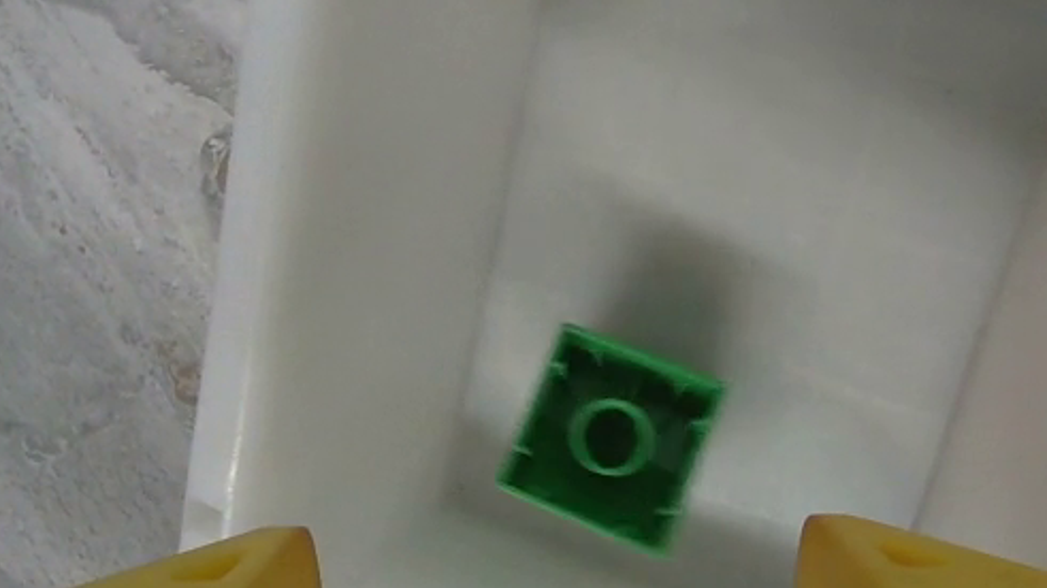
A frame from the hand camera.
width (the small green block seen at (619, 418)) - 3.2cm
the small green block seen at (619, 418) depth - 15.9cm
